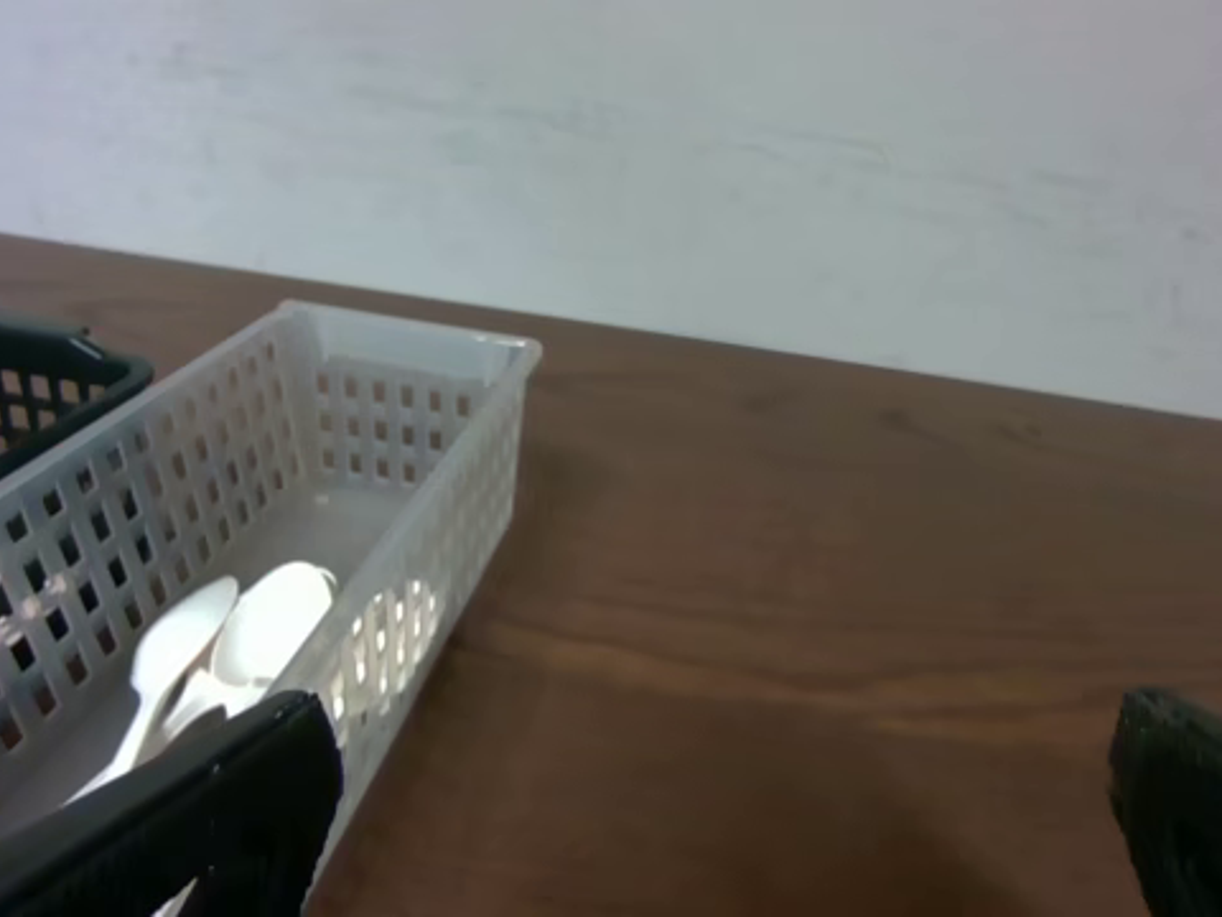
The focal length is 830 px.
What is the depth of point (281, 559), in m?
0.352
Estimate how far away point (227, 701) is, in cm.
27.3
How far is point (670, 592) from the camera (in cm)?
37.3
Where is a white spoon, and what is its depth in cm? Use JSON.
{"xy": [283, 607], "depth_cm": 30.1}
